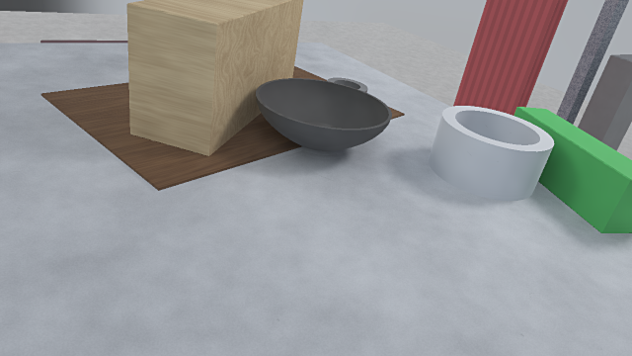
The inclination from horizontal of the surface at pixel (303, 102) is 44 deg.
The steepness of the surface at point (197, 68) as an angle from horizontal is 90 deg.
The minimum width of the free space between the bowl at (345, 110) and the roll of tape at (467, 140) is 45 mm.
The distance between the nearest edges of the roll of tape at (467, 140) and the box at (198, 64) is 174 mm.
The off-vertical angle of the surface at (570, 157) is 0 deg.
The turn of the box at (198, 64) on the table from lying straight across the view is 74 deg.
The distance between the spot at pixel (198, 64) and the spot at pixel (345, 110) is 174 mm.
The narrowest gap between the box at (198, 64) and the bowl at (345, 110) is 6 mm.
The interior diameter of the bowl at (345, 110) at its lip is 120 mm.
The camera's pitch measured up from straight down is 62 deg.
